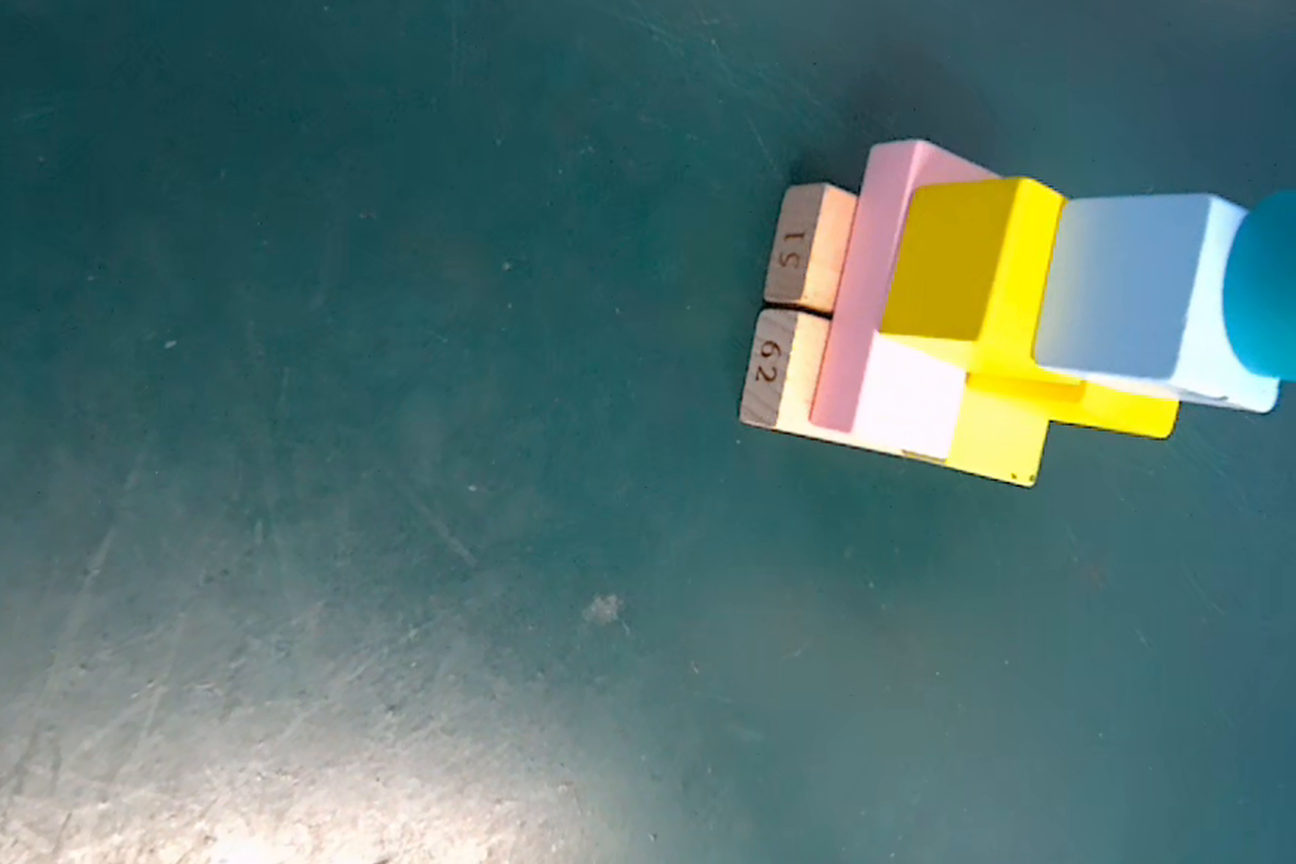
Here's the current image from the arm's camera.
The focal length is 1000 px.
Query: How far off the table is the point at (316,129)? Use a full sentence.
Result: Relative to the table, the height of the point at (316,129) is 0.0 cm.
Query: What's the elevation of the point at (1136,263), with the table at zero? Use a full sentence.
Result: Relative to the table, the height of the point at (1136,263) is 7.7 cm.
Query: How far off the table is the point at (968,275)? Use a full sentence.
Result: The point at (968,275) is 5.0 cm above the table.
